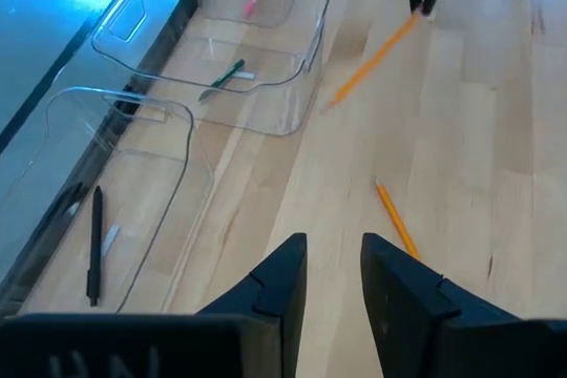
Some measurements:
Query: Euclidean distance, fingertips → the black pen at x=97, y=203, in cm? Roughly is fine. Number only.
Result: 40
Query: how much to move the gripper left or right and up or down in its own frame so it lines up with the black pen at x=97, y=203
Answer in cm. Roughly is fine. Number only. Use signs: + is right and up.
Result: -26, -10
